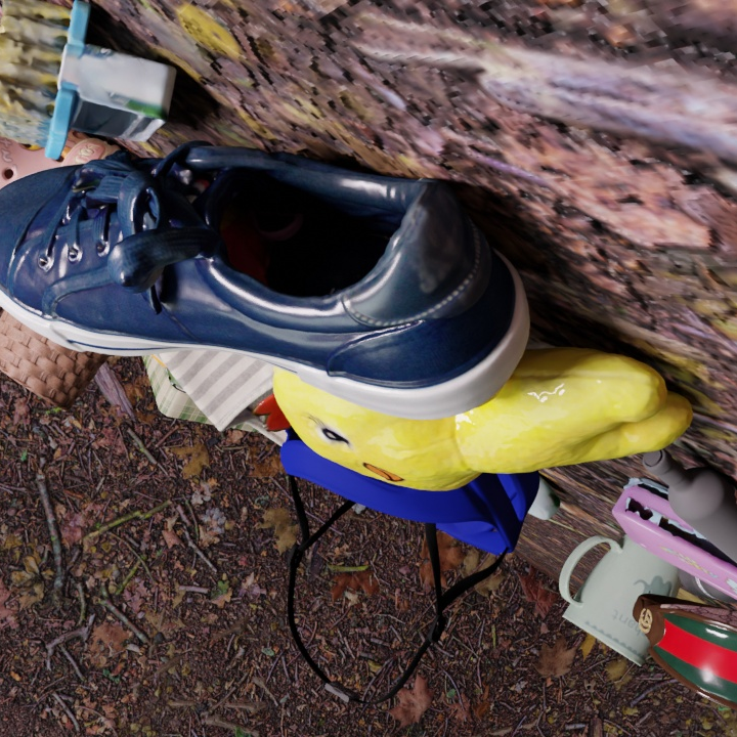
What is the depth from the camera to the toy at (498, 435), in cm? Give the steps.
Opposite edges: (295, 435), (689, 404)
Physical size across the view ~ 18.7 cm
Size in the image = sqrt((689 - 295)**2 + (435 - 404)**2) = 395 px
Focal length ~ 940 px
Depth = focal length * physical size / size in the image = 940 * 18.7 / 395 = 44.5 cm
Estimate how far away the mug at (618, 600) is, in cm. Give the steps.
Opposite edges: (558, 583), (648, 640)
Physical size across the view ~ 10.3 cm
Size in the image = sqrt((648 - 558)**2 + (640 - 583)**2) = 107 px
Depth = focal length * physical size / size in the image = 940 * 10.3 / 107 = 90.5 cm
